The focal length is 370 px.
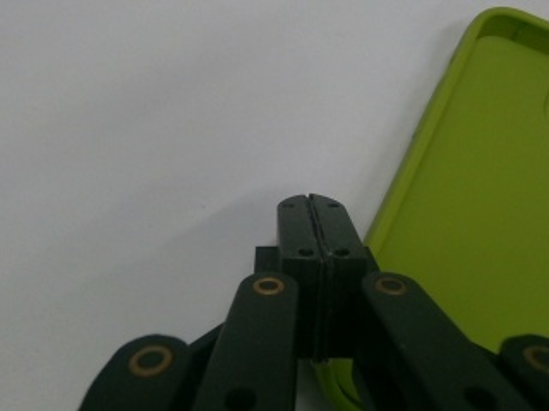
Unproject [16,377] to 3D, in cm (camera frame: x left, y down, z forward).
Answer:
(6.8, 4.6, 9.7)

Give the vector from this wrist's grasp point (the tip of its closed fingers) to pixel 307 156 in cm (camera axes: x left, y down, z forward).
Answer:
(-0.4, -2.4, 1.2)

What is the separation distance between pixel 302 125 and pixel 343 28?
0.050 m

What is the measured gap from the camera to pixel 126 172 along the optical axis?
12.1 cm

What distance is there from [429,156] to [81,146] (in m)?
0.116

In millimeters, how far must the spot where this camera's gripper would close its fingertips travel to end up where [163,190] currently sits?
45

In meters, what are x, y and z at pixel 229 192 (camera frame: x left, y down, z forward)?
(0.015, -0.004, 0.120)

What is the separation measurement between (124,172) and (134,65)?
4.5cm

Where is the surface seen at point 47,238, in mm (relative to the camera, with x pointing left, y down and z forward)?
(69, 10, 111)

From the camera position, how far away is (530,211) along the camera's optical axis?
11.6 centimetres

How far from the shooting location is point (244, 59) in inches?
5.55

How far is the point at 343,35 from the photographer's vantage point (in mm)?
148

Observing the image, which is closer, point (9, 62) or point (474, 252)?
point (474, 252)

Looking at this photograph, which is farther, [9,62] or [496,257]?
[9,62]

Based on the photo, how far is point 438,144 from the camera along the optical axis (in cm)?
12.5

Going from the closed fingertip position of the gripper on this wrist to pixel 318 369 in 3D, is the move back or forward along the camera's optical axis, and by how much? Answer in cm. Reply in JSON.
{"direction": "back", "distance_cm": 2.2}

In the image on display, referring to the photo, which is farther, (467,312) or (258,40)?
(258,40)

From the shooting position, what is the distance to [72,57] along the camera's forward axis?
138mm

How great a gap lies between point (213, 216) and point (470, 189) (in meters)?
0.081

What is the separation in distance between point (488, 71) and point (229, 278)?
0.122 meters

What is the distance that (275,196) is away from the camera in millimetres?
120

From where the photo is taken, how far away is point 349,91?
0.450ft

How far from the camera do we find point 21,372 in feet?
0.318

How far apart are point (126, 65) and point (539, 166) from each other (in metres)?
0.149

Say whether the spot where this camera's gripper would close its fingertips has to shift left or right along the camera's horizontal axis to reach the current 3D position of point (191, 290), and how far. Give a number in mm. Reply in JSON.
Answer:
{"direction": "left", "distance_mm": 32}
